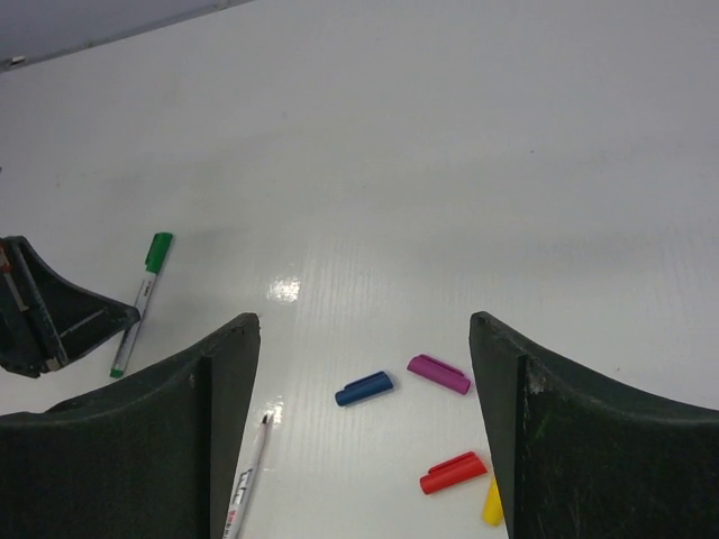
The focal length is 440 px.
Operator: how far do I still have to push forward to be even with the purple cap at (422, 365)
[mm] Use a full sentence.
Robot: Counting only the direction the gripper points, the purple cap at (422, 365) is ahead of the jaw tips by 56 millimetres.
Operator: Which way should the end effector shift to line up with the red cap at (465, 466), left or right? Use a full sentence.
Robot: Measured against the claw, the red cap at (465, 466) lies right.
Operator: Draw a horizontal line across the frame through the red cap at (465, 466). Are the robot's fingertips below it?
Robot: Nope.
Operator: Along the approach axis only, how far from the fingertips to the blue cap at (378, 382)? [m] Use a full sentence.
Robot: Moving straight along its axis, the tool tip reaches the level of the blue cap at (378, 382) after 0.051 metres.
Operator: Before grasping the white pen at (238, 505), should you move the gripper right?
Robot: Nope
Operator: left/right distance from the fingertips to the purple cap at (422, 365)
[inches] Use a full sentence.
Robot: The lateral shift required before the jaws line up with the purple cap at (422, 365) is 1.5 inches to the right.
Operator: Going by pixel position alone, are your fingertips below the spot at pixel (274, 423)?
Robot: Nope.
